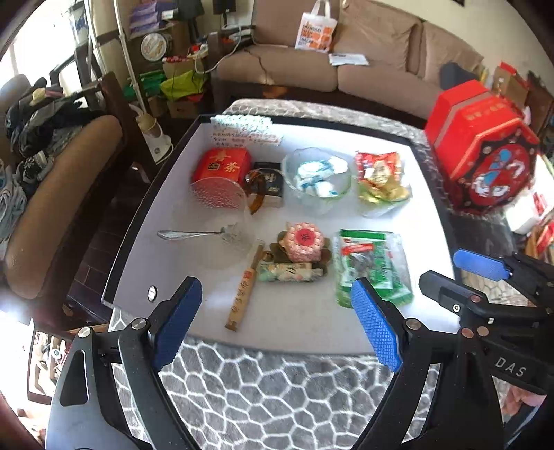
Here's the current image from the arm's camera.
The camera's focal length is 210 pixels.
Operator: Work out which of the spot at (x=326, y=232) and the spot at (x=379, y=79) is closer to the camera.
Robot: The spot at (x=326, y=232)
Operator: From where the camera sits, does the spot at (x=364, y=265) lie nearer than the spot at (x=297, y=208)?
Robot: Yes
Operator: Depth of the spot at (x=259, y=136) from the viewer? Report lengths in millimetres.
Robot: 331 millimeters
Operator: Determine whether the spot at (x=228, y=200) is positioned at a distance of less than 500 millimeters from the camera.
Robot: Yes
